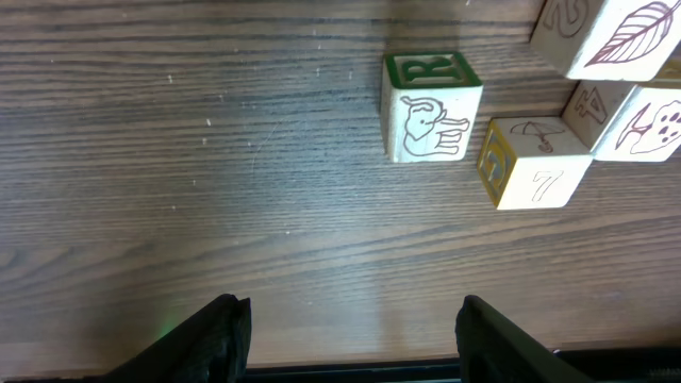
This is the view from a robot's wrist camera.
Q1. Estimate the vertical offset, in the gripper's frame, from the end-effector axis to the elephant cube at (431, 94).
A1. 0.052 m up

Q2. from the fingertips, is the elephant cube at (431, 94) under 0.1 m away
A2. yes

